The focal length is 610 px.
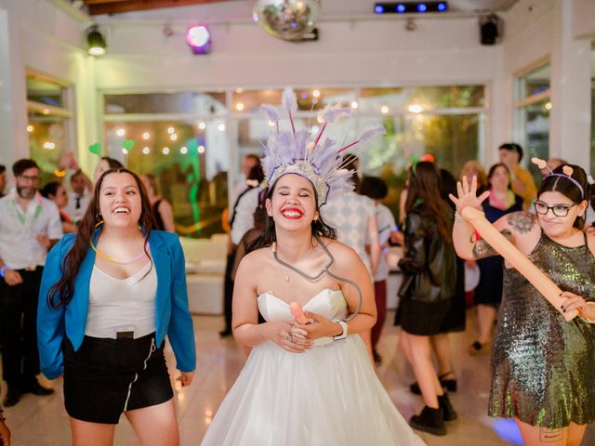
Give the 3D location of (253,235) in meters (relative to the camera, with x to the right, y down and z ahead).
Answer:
(-0.25, 0.07, 3.53)

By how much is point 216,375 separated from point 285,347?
3022 millimetres

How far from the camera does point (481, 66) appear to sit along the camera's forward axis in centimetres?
789

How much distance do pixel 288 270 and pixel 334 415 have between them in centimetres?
53

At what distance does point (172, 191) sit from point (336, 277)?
652cm

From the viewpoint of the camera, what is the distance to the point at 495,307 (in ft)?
17.6

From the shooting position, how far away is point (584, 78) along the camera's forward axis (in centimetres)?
576

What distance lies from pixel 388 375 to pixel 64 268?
9.89ft

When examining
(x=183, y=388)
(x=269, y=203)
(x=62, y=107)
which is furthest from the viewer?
(x=62, y=107)

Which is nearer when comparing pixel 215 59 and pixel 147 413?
pixel 147 413

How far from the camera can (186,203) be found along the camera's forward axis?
8.43 meters

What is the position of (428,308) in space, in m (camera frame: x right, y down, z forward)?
(0.83, 0.54, 3.89)

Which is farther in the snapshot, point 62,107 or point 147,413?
point 62,107

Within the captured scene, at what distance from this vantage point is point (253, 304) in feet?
7.37

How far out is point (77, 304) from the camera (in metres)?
2.38

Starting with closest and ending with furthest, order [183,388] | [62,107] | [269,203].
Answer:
1. [269,203]
2. [183,388]
3. [62,107]

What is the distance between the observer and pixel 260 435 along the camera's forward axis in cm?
204

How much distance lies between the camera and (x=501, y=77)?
787cm

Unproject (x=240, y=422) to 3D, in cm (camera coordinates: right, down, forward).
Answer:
(-20, 69, 211)

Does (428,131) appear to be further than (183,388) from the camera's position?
Yes

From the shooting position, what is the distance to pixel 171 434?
2453 mm

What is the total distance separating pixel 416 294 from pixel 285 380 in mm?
1946

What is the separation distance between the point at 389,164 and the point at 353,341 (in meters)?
6.13
